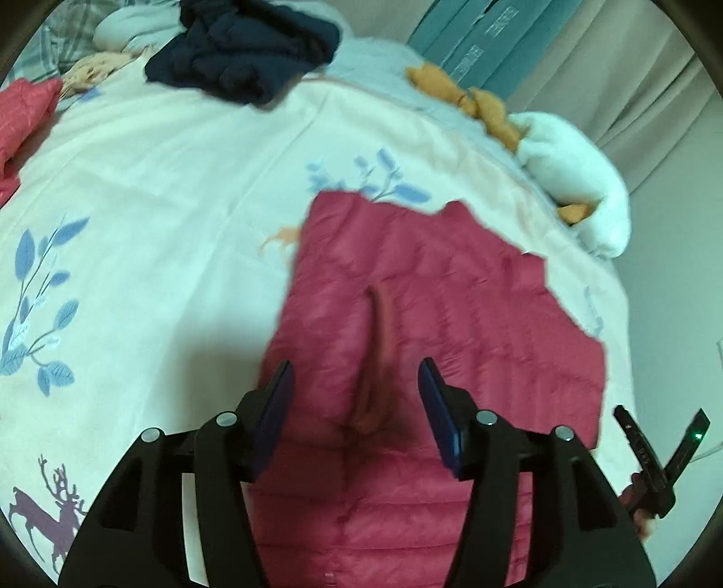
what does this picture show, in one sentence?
a robot gripper's view of a reddish-pink padded garment laid out on a bed with a printed white cover.

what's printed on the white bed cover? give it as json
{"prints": ["blue leafy sprigs", "deer"]}

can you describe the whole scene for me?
a dark pink quilted jacket or vest is spread out on a bed with a white sheet printed with blue leaves and deer. a dark folded garment sits near the top, and a white and orange-brown plush-looking thing lies along the far edge by the curtains. black gripper fingers reach in from the bottom, and another black gripper is visible at the right.

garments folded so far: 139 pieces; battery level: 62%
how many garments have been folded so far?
139 pieces

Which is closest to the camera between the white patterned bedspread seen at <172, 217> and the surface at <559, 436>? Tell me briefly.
The closer one is the surface at <559, 436>.

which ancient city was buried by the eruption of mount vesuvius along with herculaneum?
pompeii

